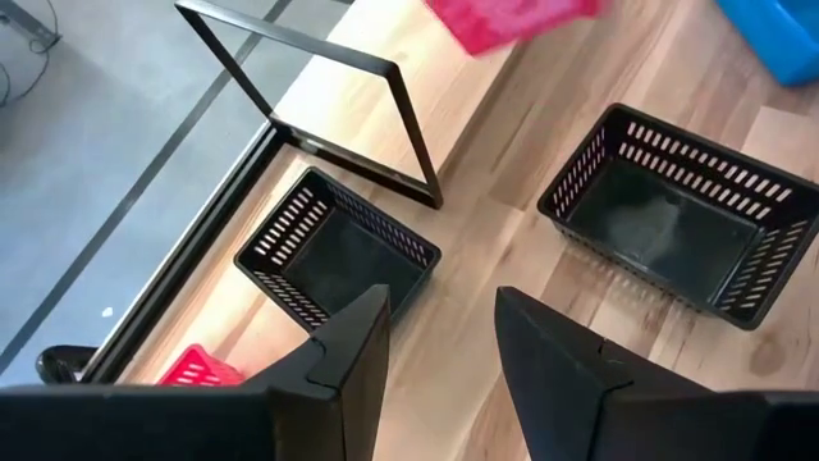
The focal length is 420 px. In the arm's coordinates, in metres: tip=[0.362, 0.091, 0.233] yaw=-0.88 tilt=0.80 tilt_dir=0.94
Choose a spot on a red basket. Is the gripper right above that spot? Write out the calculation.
Red basket: at (197, 370)
Going straight down, the gripper lands at: (505, 381)
Gap right in the picture ~ -0.260 m
Gap up in the picture ~ 0.012 m
Picture right, in the arm's axes = (cos(yaw), sin(yaw)) = (cos(-0.88), sin(-0.88)) = (0.637, -0.771)
Picture up, in the arm's axes = (-sin(yaw), cos(yaw)) = (0.771, 0.637)
Move = gap right * picture right + gap up * picture up = -0.260 * (0.637, -0.771) + 0.012 * (0.771, 0.637) = (-0.156, 0.208) m
Goal = tip + move = (0.362, 0.091) + (-0.156, 0.208) = (0.206, 0.299) m
Distance to move = sqrt((-0.156)**2 + 0.208**2) = 0.260 m
Lined up (within 0.02 m)? 0.260 >= 0.02, so no
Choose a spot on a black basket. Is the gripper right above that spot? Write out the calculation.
Black basket: at (689, 211)
Going straight down, the gripper lands at: (505, 381)
Gap right in the picture ~ 0.162 m
Gap up in the picture ~ 0.129 m
Picture right, in the arm's axes = (cos(yaw), sin(yaw)) = (cos(-0.88), sin(-0.88)) = (0.637, -0.771)
Picture up, in the arm's axes = (-sin(yaw), cos(yaw)) = (0.771, 0.637)
Move = gap right * picture right + gap up * picture up = 0.162 * (0.637, -0.771) + 0.129 * (0.771, 0.637) = (0.203, -0.043) m
Goal = tip + move = (0.362, 0.091) + (0.203, -0.043) = (0.565, 0.048) m
Distance to move = sqrt(0.203**2 + (-0.043)**2) = 0.208 m
Lined up (within 0.02 m)? 0.208 >= 0.02, so no
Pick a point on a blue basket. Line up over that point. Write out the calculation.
Blue basket: at (777, 23)
Going straight down, the gripper lands at: (505, 381)
Gap right in the picture ~ 0.246 m
Gap up in the picture ~ 0.266 m
Picture right, in the arm's axes = (cos(yaw), sin(yaw)) = (cos(-0.88), sin(-0.88)) = (0.637, -0.771)
Picture up, in the arm's axes = (-sin(yaw), cos(yaw)) = (0.771, 0.637)
Move = gap right * picture right + gap up * picture up = 0.246 * (0.637, -0.771) + 0.266 * (0.771, 0.637) = (0.362, -0.020) m
Goal = tip + move = (0.362, 0.091) + (0.362, -0.020) = (0.724, 0.071) m
Distance to move = sqrt(0.362**2 + (-0.020)**2) = 0.363 m
Lined up already (within 0.02 m)? 0.363 >= 0.02, so no
